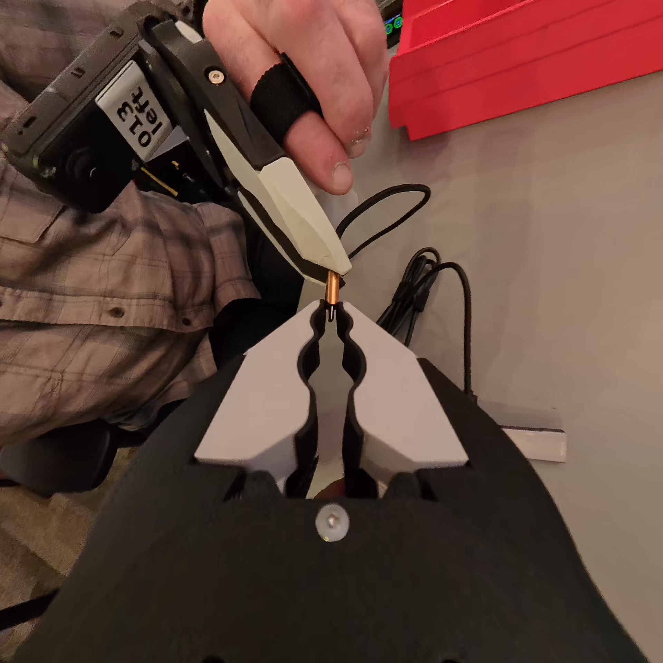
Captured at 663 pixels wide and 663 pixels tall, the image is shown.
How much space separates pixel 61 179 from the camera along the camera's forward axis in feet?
0.456

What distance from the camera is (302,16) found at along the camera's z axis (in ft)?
0.339

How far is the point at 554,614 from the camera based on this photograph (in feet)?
0.132

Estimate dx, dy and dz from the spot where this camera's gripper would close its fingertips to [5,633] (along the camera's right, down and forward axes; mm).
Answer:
(-1526, 1430, 1149)

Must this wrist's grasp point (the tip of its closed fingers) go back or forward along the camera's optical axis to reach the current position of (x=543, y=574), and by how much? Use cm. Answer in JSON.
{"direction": "back", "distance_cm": 10.5}

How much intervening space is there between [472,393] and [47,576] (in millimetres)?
2079

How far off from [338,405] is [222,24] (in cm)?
26.4

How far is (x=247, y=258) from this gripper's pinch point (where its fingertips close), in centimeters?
34.6

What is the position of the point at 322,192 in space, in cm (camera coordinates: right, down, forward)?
(-0.5, -8.2, 16.5)

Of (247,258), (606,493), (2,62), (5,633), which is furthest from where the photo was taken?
(5,633)

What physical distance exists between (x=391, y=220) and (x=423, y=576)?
1.144 ft

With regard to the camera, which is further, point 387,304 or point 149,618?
point 387,304

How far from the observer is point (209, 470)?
0.202ft

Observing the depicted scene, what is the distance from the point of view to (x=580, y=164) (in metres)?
0.271

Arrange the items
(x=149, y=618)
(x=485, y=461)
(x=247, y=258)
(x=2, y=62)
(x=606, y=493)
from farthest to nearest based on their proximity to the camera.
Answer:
(x=247, y=258), (x=2, y=62), (x=606, y=493), (x=485, y=461), (x=149, y=618)

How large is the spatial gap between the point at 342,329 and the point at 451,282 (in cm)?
19.9

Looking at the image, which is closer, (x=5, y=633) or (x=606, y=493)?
(x=606, y=493)

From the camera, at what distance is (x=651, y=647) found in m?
0.151

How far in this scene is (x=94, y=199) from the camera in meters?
0.156

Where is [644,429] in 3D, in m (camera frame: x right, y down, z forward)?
(0.208, 0.065, 0.184)

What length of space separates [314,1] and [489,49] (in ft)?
0.909

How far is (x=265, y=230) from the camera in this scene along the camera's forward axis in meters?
0.168

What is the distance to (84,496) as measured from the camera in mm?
1402

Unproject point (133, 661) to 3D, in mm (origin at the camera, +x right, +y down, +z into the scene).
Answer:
(-26, 43, 36)

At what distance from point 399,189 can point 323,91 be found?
0.216 metres

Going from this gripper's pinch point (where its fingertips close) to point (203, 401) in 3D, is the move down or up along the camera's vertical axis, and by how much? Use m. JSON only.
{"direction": "down", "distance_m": 0.035}

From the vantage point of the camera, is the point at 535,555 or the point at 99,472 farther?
the point at 99,472
